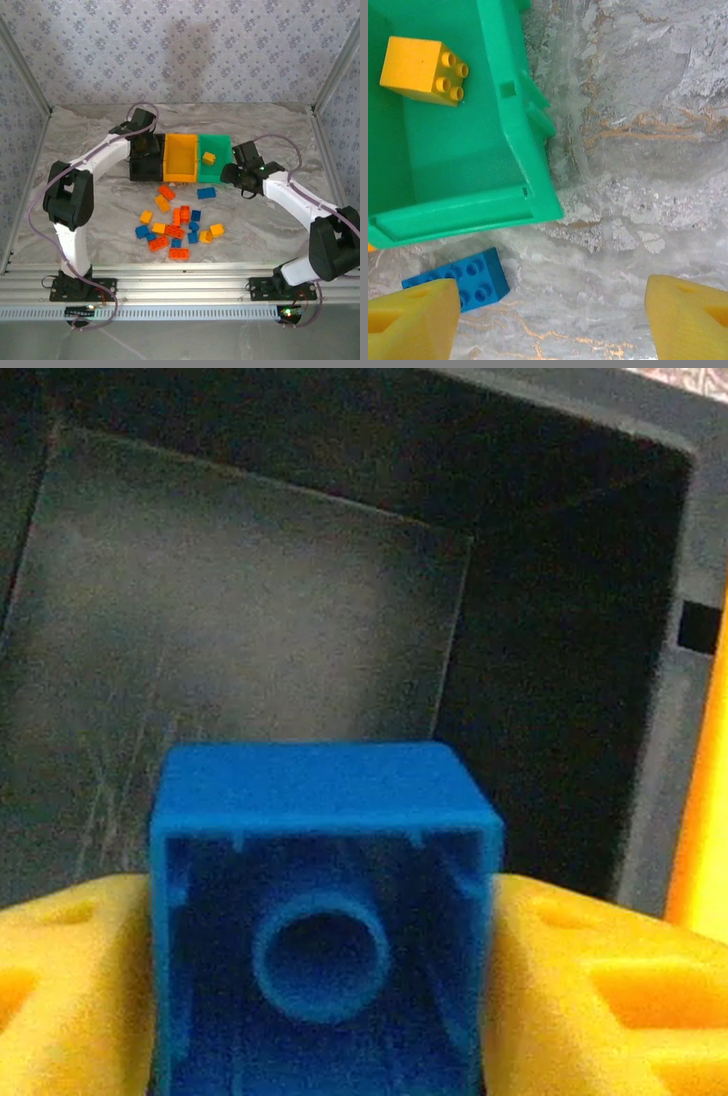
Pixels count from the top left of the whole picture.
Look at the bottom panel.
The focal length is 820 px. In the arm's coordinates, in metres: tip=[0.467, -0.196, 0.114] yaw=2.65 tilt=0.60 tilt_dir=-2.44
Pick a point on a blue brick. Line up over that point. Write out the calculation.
Blue brick: at (321, 936)
Spot straight below the gripper: (314, 921)
Gap right in the image: about 0.000 m
Gap up in the image: about 0.001 m
Image right, in the arm's axes = (cos(yaw), sin(yaw)) = (cos(2.65), sin(2.65)) = (-0.882, 0.472)
Image up, in the arm's axes = (-sin(yaw), cos(yaw)) = (-0.472, -0.882)
Move = gap right * image right + gap up * image up = 0.000 * (-0.882, 0.472) + 0.001 * (-0.472, -0.882) = (0.000, -0.001) m
New position = tip + move = (0.467, -0.196) + (0.000, -0.001) = (0.467, -0.197) m
Distance to move = sqrt(0.000^2 + (-0.001)^2) = 0.001 m
Already lined up (within 0.02 m)? 0.001 < 0.02, so yes
